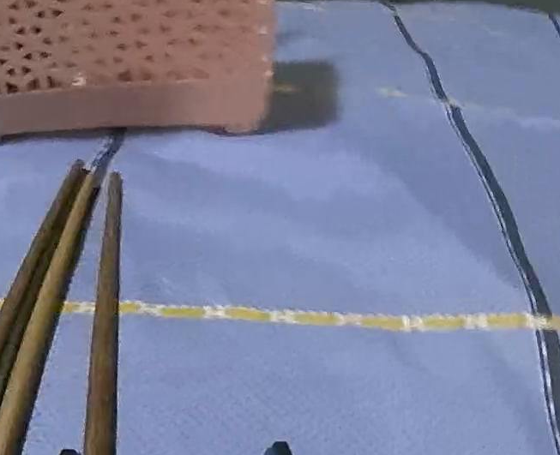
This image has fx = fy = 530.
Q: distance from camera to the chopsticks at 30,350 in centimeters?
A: approximately 14.1cm
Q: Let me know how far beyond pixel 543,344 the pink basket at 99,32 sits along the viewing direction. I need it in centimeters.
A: approximately 5.4cm
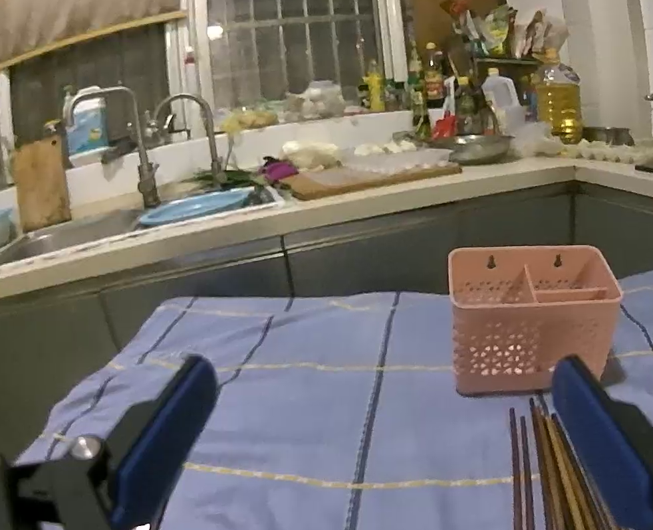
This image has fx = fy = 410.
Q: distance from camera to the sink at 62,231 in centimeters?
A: approximately 97.9cm
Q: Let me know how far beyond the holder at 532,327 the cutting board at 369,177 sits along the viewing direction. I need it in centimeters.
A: approximately 54.8cm
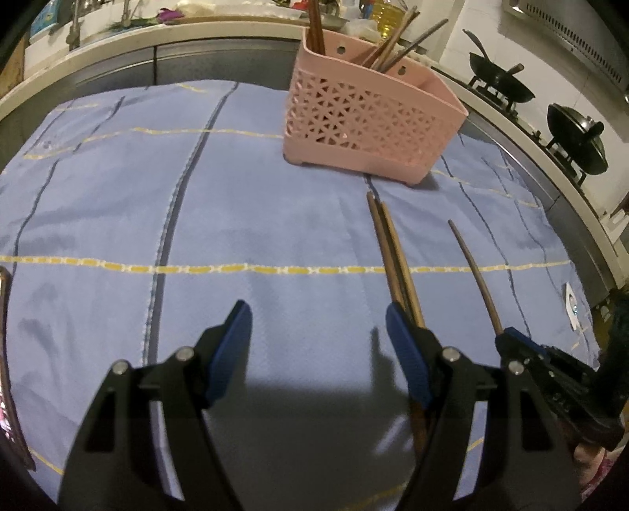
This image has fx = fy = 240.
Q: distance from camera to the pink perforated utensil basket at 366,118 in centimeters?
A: approximately 17.7cm
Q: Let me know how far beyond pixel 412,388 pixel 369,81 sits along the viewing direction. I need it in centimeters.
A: approximately 7.1cm
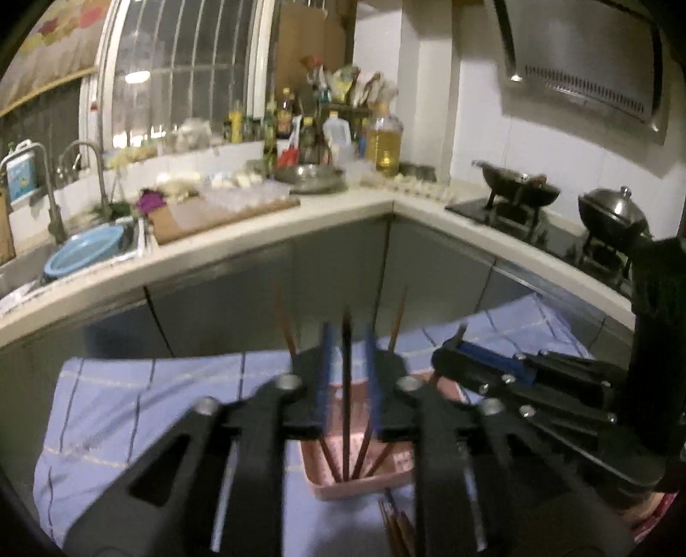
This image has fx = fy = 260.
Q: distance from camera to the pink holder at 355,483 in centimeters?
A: approximately 16.5cm
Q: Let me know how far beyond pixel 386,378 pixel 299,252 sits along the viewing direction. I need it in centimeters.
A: approximately 57.9cm
